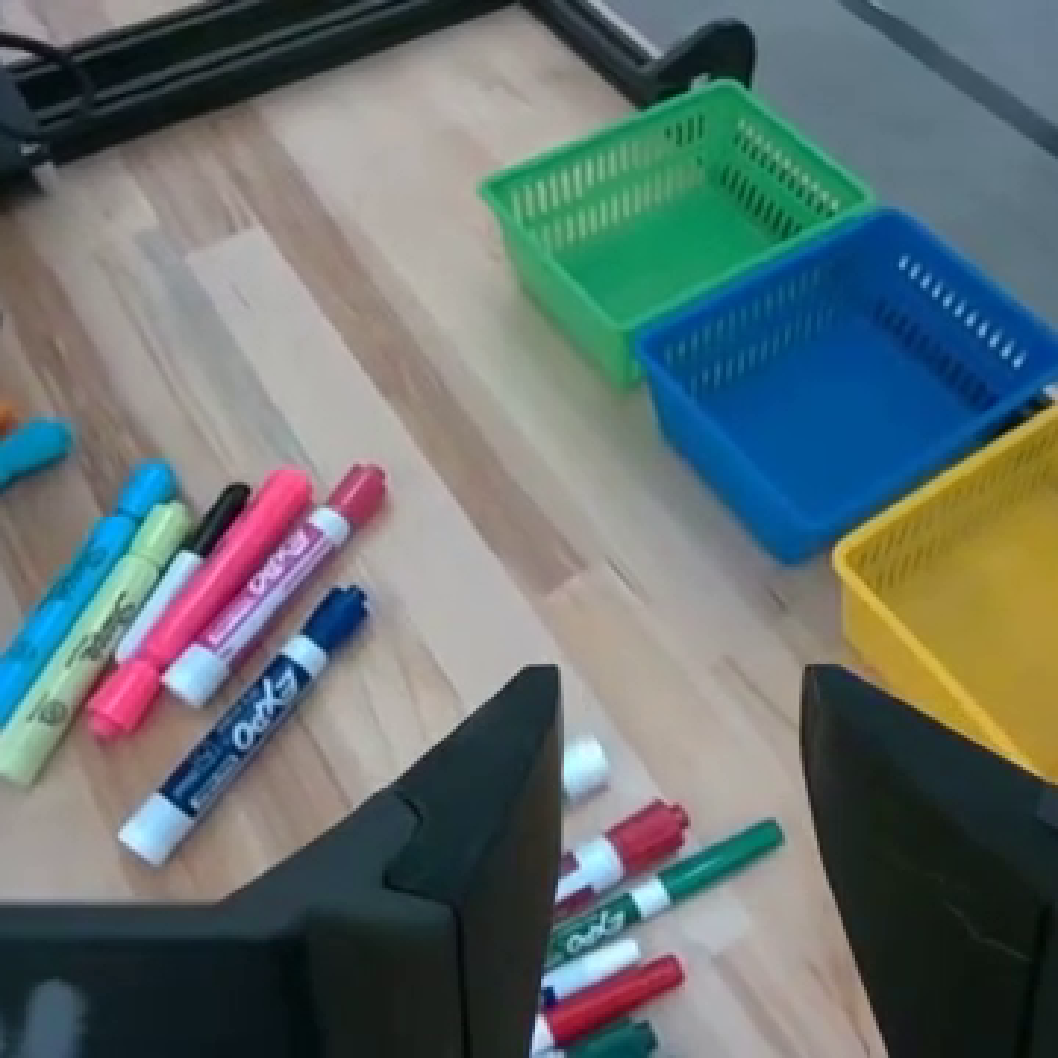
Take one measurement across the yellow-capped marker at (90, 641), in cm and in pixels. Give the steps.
Physical size ~ 11.9 cm
Opposite edges: (4, 776), (179, 504)
Size in pixels = sqrt((179 - 4)**2 + (776 - 504)**2) = 323 px
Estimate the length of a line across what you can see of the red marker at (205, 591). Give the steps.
Physical size ~ 12.6 cm
Opposite edges: (98, 732), (298, 471)
Size in pixels = sqrt((298 - 98)**2 + (732 - 471)**2) = 329 px
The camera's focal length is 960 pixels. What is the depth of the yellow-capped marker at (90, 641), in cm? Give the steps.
Distance from the camera = focal length * physical size / size in pixels = 960 * 11.9 / 323 = 35.4 cm
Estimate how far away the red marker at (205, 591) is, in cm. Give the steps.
Distance from the camera = focal length * physical size / size in pixels = 960 * 12.6 / 329 = 36.8 cm
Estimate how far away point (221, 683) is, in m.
0.362
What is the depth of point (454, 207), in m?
0.514
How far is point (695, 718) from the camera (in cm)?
36.7
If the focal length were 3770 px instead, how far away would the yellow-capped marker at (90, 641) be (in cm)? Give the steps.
Distance from the camera = focal length * physical size / size in pixels = 3770 * 11.9 / 323 = 138.9 cm
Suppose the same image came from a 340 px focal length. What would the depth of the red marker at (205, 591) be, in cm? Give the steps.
Distance from the camera = focal length * physical size / size in pixels = 340 * 12.6 / 329 = 13.0 cm
